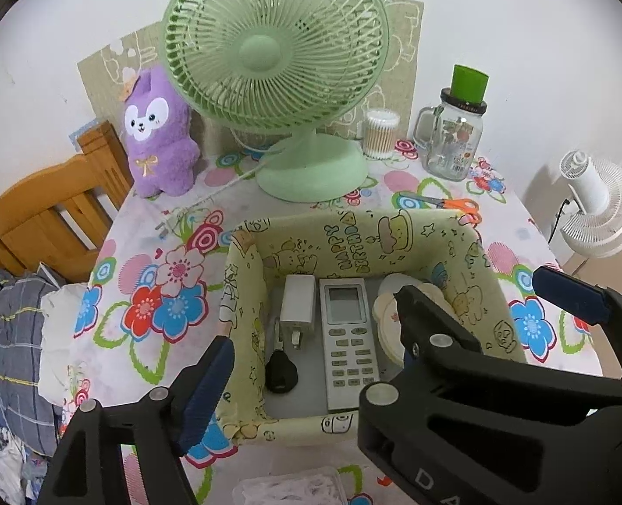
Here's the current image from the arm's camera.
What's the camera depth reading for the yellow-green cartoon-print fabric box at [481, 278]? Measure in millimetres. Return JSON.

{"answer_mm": 176}

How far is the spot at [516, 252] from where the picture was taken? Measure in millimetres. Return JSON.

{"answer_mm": 294}

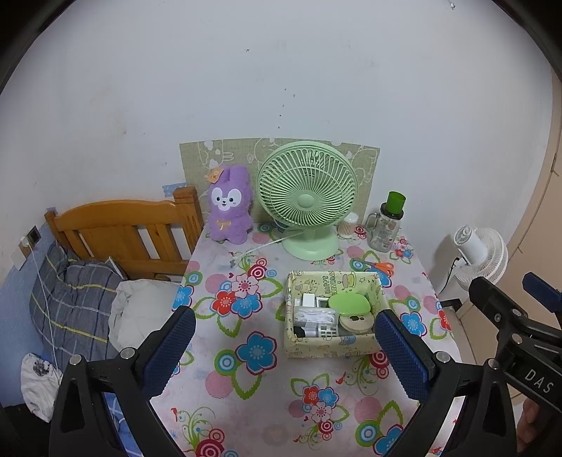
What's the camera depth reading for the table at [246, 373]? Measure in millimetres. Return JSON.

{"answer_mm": 363}

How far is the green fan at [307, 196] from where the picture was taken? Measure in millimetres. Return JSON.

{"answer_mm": 417}

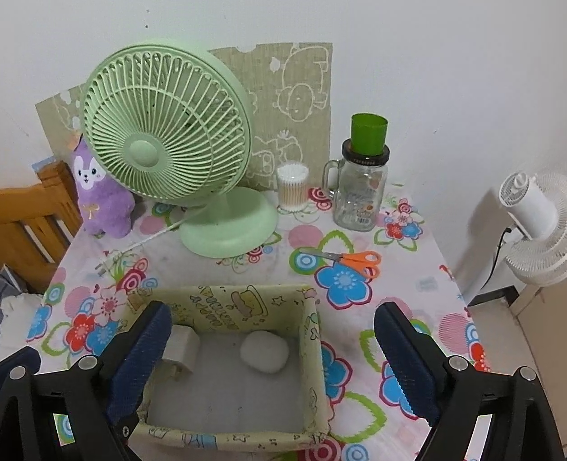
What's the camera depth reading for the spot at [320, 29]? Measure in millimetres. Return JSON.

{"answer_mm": 356}

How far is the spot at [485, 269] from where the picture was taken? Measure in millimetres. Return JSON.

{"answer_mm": 584}

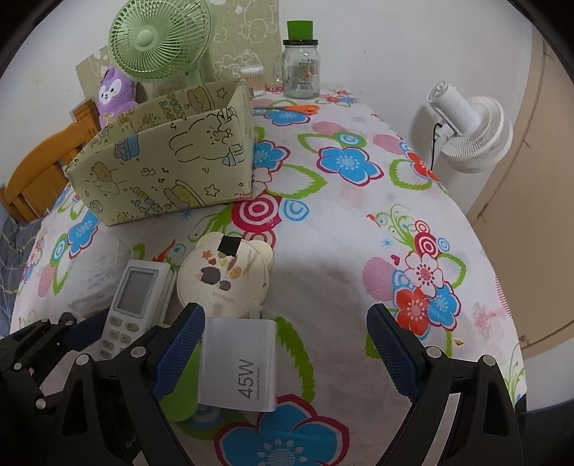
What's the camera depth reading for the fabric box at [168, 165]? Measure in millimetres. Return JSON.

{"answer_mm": 158}

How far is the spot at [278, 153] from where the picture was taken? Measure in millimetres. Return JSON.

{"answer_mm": 264}

